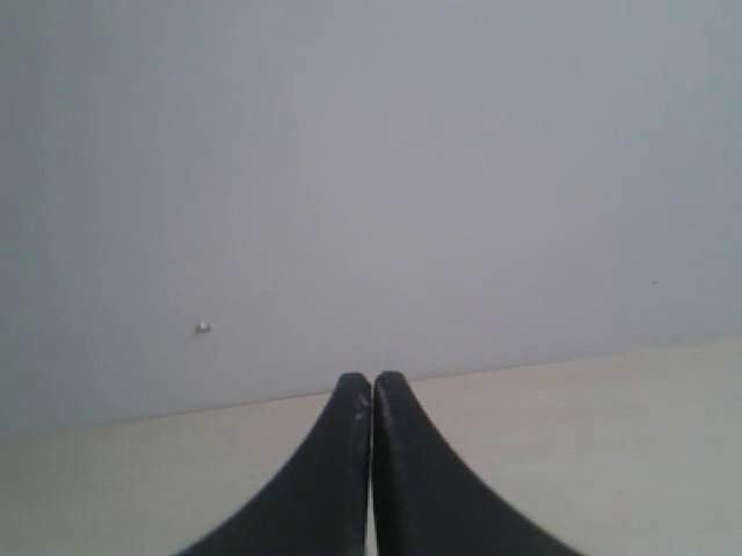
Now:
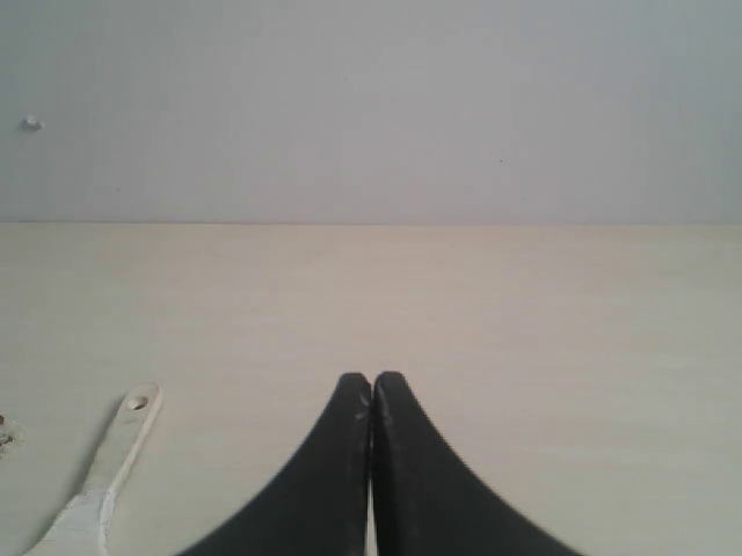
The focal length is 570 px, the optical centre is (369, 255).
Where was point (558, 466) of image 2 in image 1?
out of view
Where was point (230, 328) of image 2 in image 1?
hidden
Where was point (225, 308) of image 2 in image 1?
hidden
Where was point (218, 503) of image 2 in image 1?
out of view
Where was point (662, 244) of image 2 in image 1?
out of view
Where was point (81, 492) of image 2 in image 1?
out of view
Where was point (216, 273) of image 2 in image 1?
hidden
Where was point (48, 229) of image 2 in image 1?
[234, 418]
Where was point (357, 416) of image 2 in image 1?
on the gripper
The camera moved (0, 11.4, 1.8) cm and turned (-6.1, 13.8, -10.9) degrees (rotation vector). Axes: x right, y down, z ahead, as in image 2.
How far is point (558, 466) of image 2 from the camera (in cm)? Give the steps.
In image 1: out of view, so can't triangulate
Depth by eye ~ 36.5 cm
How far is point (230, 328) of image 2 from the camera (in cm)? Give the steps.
In image 1: hidden, so can't triangulate
Depth by eye ~ 50.7 cm
